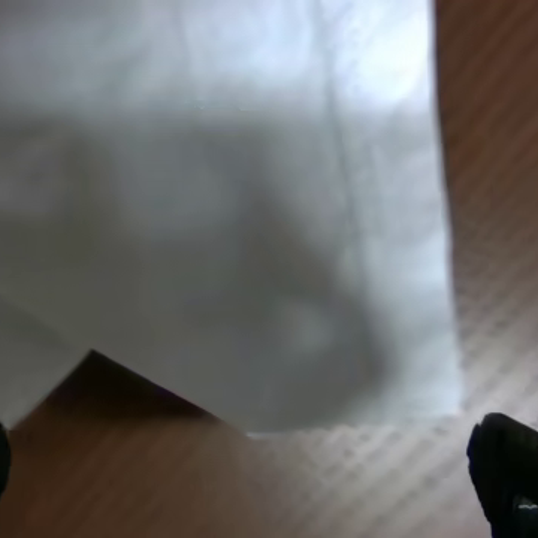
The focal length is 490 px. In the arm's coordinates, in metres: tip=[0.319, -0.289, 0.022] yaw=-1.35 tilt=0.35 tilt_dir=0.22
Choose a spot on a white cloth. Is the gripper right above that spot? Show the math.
White cloth: pixel (115, 177)
Going straight down, the gripper lands at: (236, 388)
Gap right in the picture: about -0.029 m
Gap up in the picture: about 0.053 m
Picture right, in the arm's axes = (cos(yaw), sin(yaw)) = (cos(-1.35), sin(-1.35)) = (0.219, -0.976)
Picture up, in the arm's axes = (-sin(yaw), cos(yaw)) = (0.976, 0.219)
Move = gap right * picture right + gap up * picture up = -0.029 * (0.219, -0.976) + 0.053 * (0.976, 0.219) = (0.045, 0.040) m
Goal = tip + move = (0.319, -0.289) + (0.045, 0.040) = (0.364, -0.249) m
Distance to move = sqrt(0.045^2 + 0.040^2) = 0.060 m
Lined up (within 0.02 m)? 0.060 >= 0.02, so no
